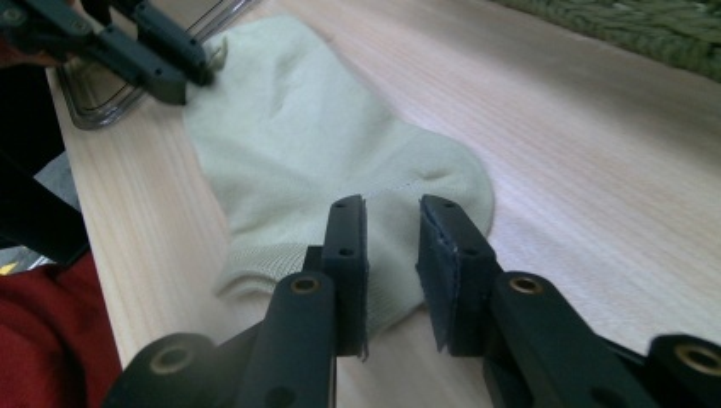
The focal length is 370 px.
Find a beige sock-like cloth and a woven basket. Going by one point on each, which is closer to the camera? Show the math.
Beige sock-like cloth: pixel (301, 141), depth ≈ 14.9 cm
Woven basket: pixel (667, 29), depth ≈ 10.4 cm
Comparison: 10.4 < 14.9
Answer: woven basket
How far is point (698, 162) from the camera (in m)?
0.097
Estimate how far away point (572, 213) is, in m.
0.103
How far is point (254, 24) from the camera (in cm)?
19.3
